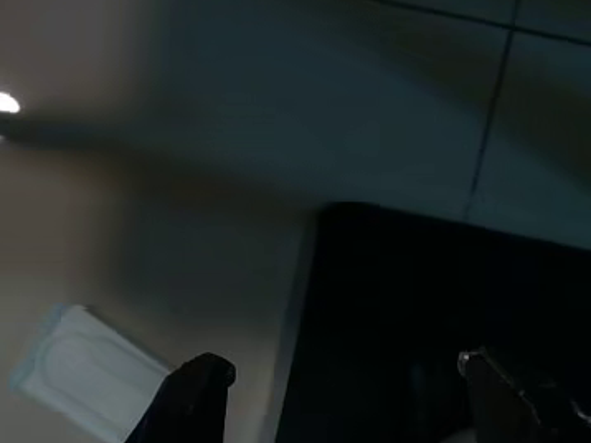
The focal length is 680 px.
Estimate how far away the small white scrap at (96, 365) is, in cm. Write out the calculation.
Real size ≈ 10.2 cm
Edges: (65, 416), (117, 333)
Size in the image = √((117 − 65)² + (416 − 333)²) = 98 px
Depth = focal length × real size ÷ size in the image = 680 × 10.2 ÷ 98 = 70.8 cm
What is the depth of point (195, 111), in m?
0.68
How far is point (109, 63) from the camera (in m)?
0.68
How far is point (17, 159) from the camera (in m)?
0.69
